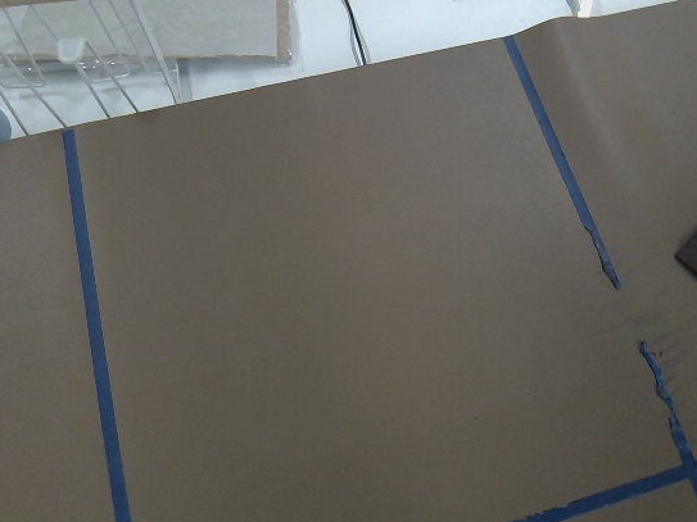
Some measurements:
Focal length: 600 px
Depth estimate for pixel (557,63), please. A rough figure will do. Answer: Estimated at 55 centimetres.
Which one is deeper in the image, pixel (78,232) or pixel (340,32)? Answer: Pixel (340,32).
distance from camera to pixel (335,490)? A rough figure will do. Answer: Approximately 43 centimetres.
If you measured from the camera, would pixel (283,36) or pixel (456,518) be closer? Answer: Pixel (456,518), it seems.
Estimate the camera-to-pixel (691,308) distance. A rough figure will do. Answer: Close to 47 centimetres.
